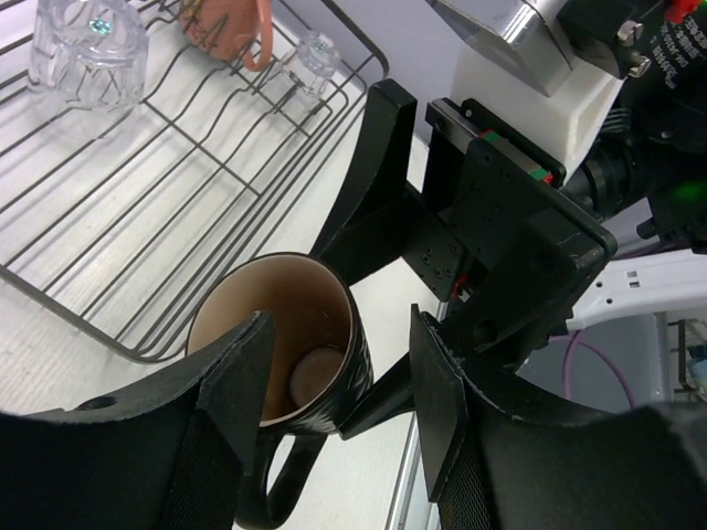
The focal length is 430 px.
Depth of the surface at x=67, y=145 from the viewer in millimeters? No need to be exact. 369 mm
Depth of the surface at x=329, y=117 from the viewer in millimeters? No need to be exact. 560 mm
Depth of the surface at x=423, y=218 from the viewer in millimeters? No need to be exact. 203 mm
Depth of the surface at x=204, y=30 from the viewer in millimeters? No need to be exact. 428 mm
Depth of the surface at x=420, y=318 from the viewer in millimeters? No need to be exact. 138 mm
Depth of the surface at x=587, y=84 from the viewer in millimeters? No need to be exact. 126 mm
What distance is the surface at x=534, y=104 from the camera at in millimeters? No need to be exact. 141 mm
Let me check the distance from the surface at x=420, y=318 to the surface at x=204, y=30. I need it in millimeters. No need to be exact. 424 mm
